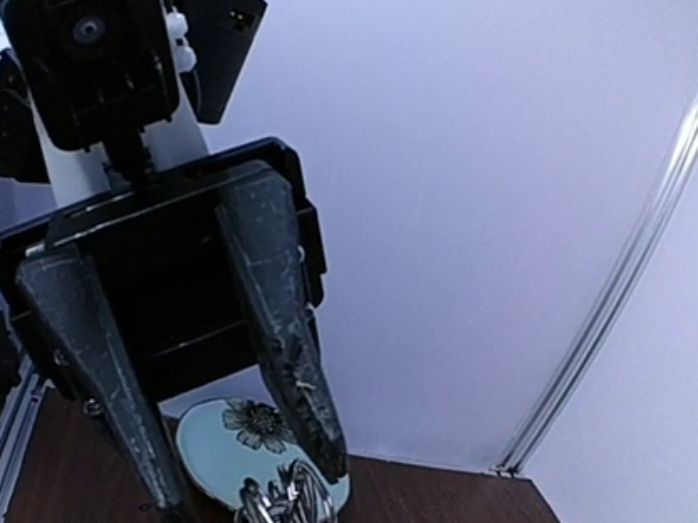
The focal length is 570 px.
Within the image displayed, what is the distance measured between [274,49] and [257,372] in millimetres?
383

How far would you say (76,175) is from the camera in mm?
187

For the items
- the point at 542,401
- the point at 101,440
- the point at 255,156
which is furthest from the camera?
the point at 542,401

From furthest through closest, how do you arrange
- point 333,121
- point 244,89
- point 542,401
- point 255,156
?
point 542,401
point 333,121
point 244,89
point 255,156

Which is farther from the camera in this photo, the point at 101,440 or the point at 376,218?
the point at 376,218

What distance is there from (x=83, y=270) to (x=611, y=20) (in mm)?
728

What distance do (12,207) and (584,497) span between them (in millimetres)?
822

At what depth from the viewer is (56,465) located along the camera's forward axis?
1.515 feet

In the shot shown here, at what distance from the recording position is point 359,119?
61.5 centimetres

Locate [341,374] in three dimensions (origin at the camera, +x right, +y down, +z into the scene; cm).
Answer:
(-0.9, 14.7, 73.4)

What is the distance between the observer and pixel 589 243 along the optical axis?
29.97 inches

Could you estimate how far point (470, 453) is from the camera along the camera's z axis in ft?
2.795

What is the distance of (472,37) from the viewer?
611mm

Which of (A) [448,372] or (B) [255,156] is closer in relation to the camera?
(B) [255,156]

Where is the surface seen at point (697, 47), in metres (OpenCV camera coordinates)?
(0.516, -0.309, 0.692)

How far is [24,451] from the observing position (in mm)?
454

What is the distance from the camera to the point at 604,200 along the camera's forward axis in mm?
742

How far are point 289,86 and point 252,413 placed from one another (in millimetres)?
379

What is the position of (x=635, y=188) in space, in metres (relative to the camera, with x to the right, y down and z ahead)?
(0.413, -0.104, 0.748)

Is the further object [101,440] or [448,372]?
[448,372]

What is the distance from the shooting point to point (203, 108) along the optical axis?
0.716ft

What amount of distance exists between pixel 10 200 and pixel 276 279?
519 millimetres

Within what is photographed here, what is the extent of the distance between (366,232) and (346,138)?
115mm
